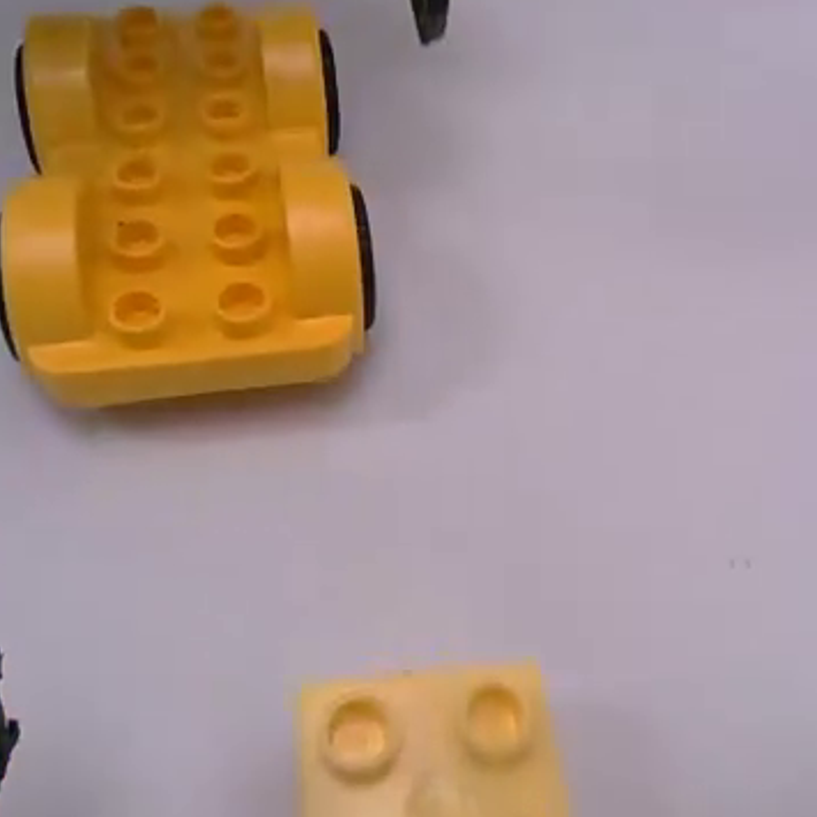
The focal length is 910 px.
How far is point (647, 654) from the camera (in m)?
0.141
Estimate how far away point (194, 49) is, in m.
0.183
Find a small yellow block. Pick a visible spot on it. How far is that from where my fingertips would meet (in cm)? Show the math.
Where the fingertips would meet: pixel (439, 684), depth: about 9.5 cm
Small yellow block: pixel (436, 792), depth: about 10.5 cm
Forward = object depth - fingertip depth = 10.5 - 9.5 = 1.0 cm
Right of the fingertips: about 0.0 cm
Down from the fingertips: about 1.6 cm
Total distance = sqrt(forward^2 + right^2 + down^2) = sqrt(1.0^2 + 0.0^2 + 1.6^2) = 1.9 cm
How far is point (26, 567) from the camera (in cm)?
14.1
